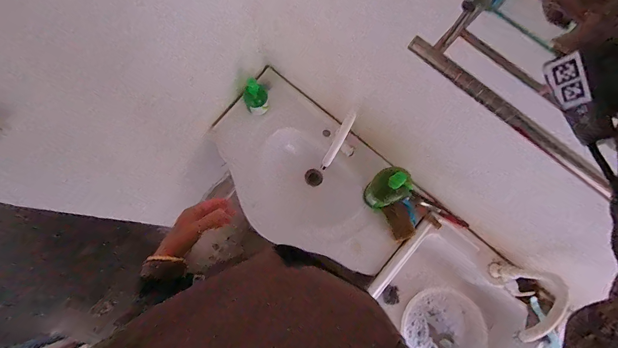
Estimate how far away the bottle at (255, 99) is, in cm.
97.5
